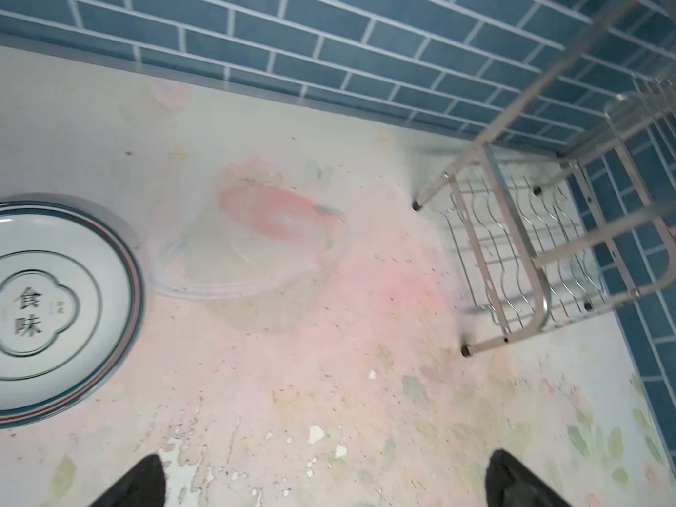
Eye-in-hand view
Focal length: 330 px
| required lateral move for the rack at column 526, row 246 | right |
| the edge-on teal-banded plate at column 6, row 303 left-right relation to gripper | left |
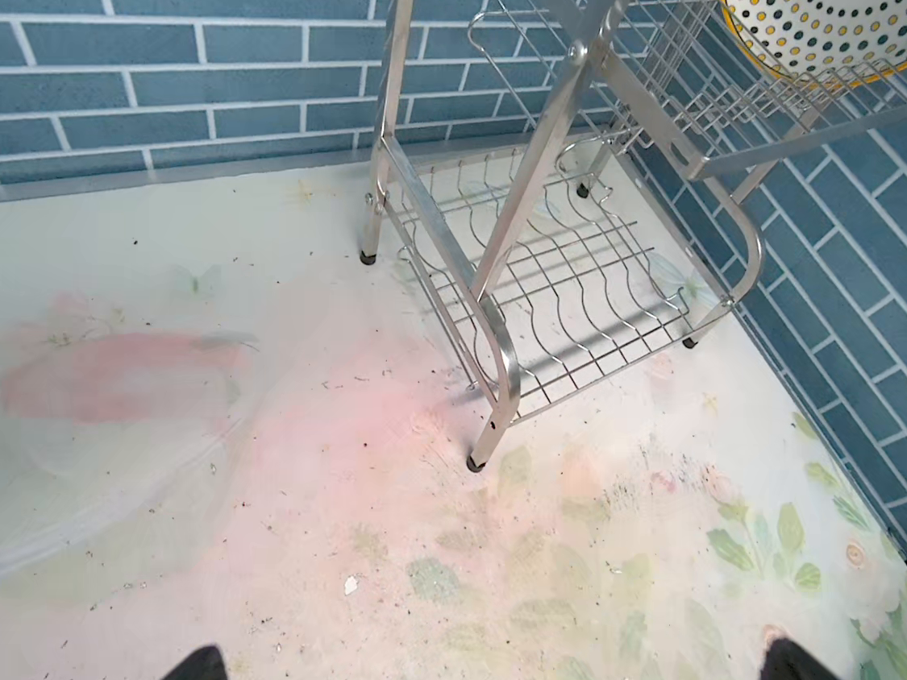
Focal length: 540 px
| required lateral move for the steel dish rack at column 600, row 35 | right |
